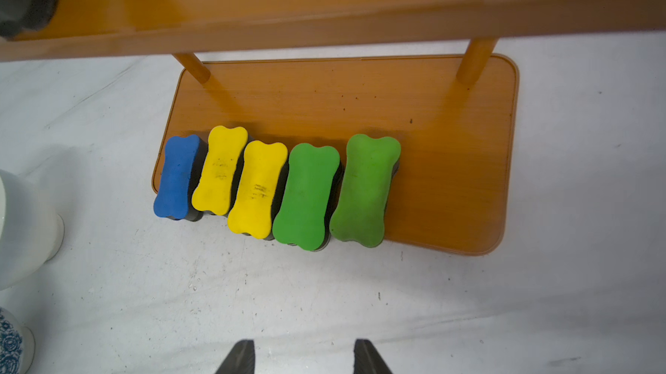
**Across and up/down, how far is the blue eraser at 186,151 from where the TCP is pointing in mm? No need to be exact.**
left 104 millimeters and up 33 millimeters

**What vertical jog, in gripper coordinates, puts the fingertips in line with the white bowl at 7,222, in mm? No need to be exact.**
down 21 millimeters

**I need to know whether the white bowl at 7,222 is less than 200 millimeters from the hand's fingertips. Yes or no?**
no

